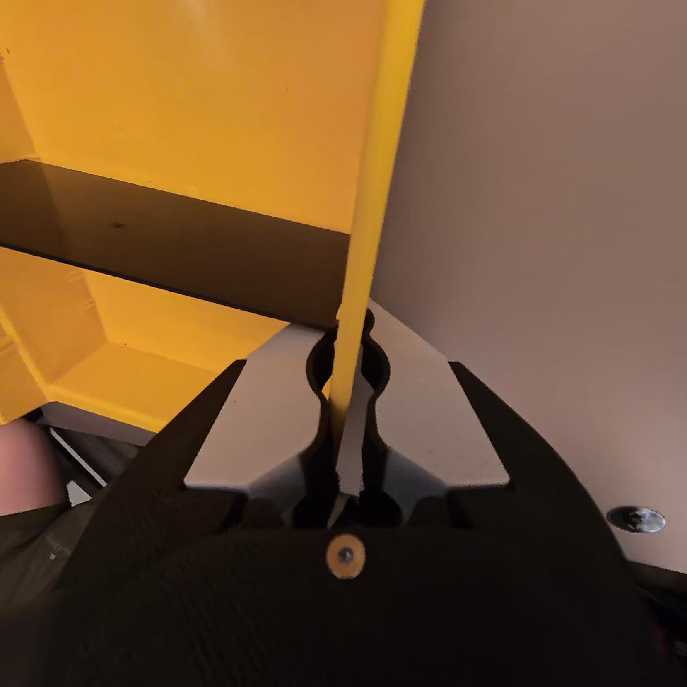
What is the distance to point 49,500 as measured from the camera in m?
0.543

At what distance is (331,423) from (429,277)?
0.364 ft

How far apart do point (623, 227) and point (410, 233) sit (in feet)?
0.311

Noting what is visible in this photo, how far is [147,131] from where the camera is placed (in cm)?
15.4

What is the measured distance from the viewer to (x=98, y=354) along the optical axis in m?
0.233

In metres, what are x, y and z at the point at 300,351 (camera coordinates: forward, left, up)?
(0.101, 0.012, -0.002)

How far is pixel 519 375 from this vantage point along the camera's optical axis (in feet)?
0.692

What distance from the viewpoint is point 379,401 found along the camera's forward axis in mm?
84

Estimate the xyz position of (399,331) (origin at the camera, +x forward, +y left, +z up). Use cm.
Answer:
(10.9, -1.9, 0.5)

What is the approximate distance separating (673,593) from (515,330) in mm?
2014

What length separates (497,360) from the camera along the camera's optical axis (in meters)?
0.209

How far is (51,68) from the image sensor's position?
0.481 ft

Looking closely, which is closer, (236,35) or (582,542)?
(582,542)

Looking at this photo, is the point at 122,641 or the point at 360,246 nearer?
the point at 122,641

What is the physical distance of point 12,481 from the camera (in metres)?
0.515

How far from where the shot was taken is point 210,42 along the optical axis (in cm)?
12.8

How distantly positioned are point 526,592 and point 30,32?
250 mm

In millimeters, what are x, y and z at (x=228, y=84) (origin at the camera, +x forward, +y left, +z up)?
(135, 48, 110)

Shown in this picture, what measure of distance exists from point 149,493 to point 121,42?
17.9 centimetres

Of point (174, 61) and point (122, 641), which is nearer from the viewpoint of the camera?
point (122, 641)

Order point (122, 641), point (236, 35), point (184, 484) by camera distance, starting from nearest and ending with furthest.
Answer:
point (122, 641)
point (184, 484)
point (236, 35)

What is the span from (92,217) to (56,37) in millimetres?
81

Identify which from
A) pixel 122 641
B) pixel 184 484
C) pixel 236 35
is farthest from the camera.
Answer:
pixel 236 35
